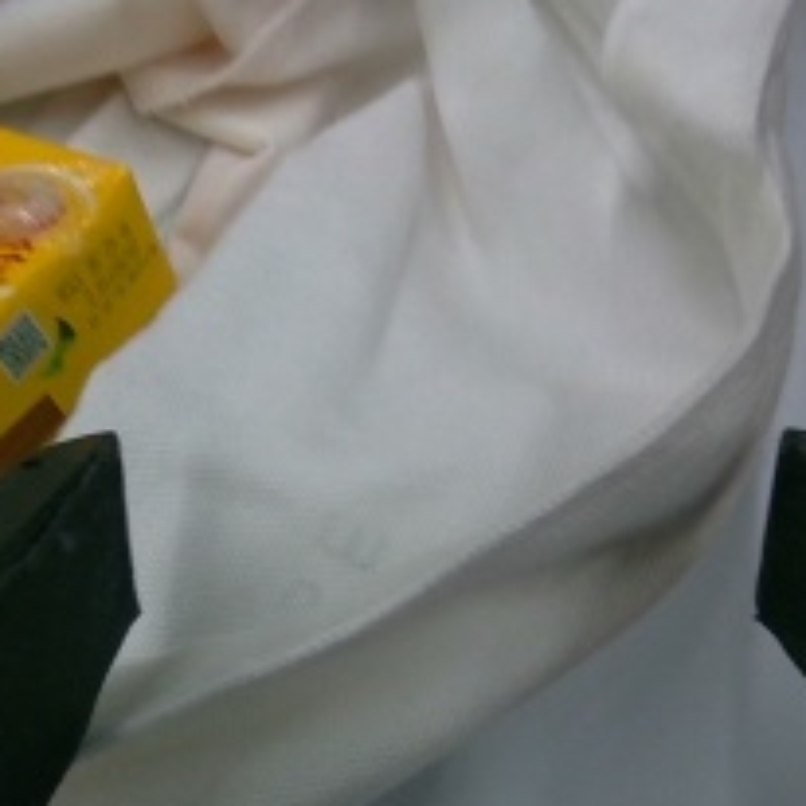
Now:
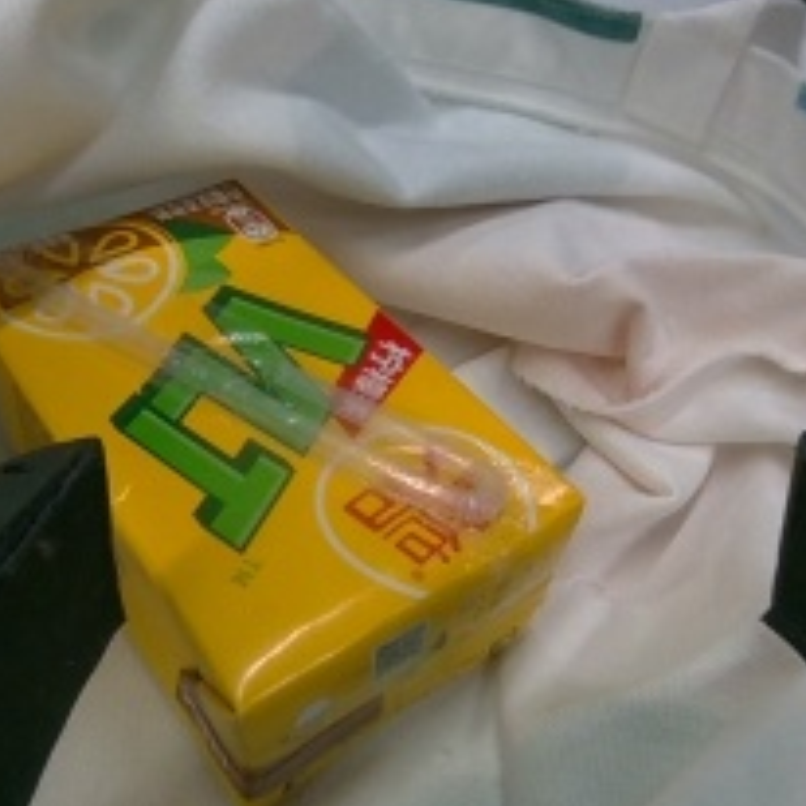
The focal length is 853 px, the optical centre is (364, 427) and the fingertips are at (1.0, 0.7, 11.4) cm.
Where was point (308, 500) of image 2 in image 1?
out of view
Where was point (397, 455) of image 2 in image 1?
out of view
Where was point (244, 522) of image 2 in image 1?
out of view
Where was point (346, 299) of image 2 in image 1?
out of view
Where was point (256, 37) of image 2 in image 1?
out of view
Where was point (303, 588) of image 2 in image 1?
out of view
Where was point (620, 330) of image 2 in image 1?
[194, 15]
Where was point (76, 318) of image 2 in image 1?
out of view
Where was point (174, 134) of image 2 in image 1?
out of view
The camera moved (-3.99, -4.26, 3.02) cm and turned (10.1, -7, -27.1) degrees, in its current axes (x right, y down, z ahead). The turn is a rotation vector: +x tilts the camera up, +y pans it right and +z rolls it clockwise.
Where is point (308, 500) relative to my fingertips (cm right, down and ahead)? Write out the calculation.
Same point in image 1: out of view, so can't triangulate
Depth ≈ 13.2 cm
Right of the camera = (x - centre x) * depth / focal length = (308 - 364) * 13.2 / 853 = -0.9 cm
Down from the camera = (y - centre y) * depth / focal length = (500 - 427) * 13.2 / 853 = 1.1 cm
From the fingertips = (right, down, depth) - fingertips = (-0.9, 1.1, 13.2) - (1.0, 0.7, 11.4) = (-1.9, 0.4, 1.8) cm
If I closed now, would that point be between the fingertips? no
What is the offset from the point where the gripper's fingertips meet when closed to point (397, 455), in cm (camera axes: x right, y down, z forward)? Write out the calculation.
Same point in image 1: out of view, so can't triangulate
Depth ≈ 14.0 cm
Right of the camera = (x - centre x) * depth / focal length = (397 - 364) * 14.0 / 853 = 0.5 cm
Down from the camera = (y - centre y) * depth / focal length = (455 - 427) * 14.0 / 853 = 0.5 cm
From the fingertips = (right, down, depth) - fingertips = (0.5, 0.5, 14.0) - (1.0, 0.7, 11.4) = (-0.5, -0.2, 2.6) cm
If I closed now, would that point be between the fingertips? no
